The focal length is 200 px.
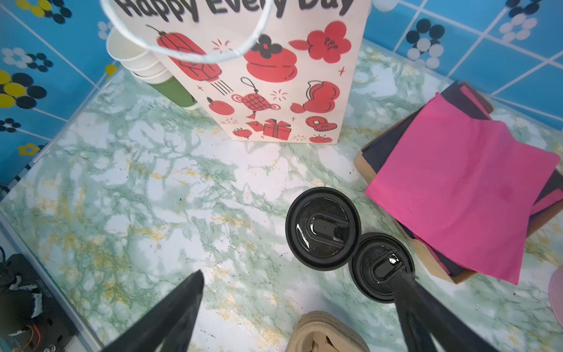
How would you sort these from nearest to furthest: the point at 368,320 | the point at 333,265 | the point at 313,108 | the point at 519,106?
the point at 333,265 → the point at 313,108 → the point at 368,320 → the point at 519,106

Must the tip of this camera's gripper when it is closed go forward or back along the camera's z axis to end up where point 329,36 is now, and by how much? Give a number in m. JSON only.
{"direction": "forward", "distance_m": 0.077}

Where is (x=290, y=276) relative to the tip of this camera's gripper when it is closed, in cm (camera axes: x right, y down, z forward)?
(-1.1, 11.2, 22.7)

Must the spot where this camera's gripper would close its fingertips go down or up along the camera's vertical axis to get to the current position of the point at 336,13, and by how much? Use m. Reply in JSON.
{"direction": "up", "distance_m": 0.166}

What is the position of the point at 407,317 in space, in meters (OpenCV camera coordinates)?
(0.045, 0.057, 0.081)

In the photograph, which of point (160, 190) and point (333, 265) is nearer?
point (333, 265)

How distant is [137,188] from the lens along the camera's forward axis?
0.390 meters

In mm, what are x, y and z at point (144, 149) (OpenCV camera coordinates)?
(-322, -42, 411)

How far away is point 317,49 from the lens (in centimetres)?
18.4

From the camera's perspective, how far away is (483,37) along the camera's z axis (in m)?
0.324

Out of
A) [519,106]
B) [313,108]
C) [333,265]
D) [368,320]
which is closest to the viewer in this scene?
[333,265]

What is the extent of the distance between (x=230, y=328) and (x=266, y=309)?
0.204 ft

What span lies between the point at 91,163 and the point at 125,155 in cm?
7.6

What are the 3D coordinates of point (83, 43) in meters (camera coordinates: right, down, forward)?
(-0.502, -0.276, 0.458)

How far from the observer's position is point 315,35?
172mm

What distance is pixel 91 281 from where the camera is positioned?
0.351 m

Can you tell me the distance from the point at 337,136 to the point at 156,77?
31.2cm

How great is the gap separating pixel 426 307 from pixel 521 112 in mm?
508

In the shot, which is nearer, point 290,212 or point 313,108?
point 290,212

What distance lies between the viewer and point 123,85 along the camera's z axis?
0.461 metres

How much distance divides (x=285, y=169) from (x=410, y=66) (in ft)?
1.041

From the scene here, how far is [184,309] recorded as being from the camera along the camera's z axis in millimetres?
81

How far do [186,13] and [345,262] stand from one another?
259 mm

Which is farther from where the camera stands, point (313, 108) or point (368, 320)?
point (368, 320)

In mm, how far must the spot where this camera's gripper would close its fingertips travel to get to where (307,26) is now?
179

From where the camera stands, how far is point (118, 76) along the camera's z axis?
18.49 inches

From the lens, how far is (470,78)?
38.2cm
